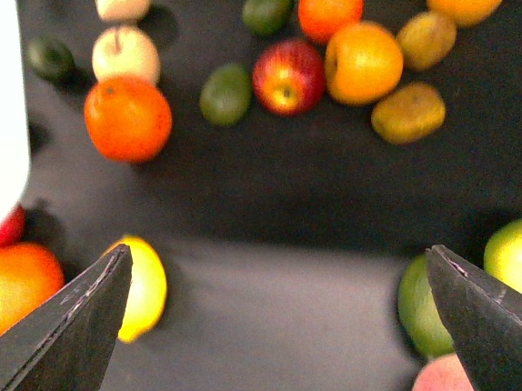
In this photo, is the gripper on the right or the left side of the lemon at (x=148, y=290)?
right
As seen in this image, should the gripper go down or up to line up with the lemon?
down
